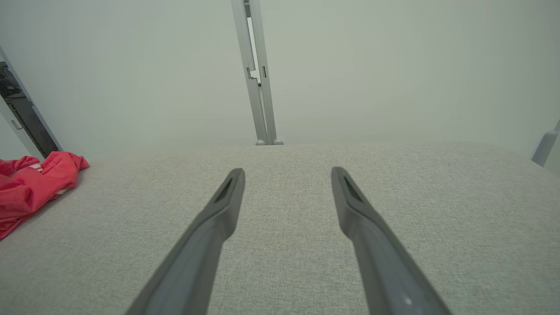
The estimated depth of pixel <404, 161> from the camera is 37.6 centimeters.
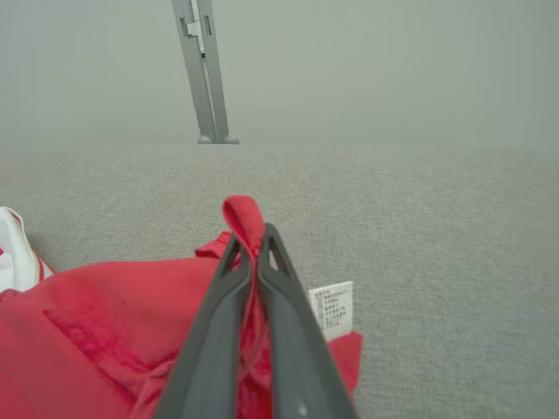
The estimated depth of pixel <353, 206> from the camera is 29.1 centimeters.
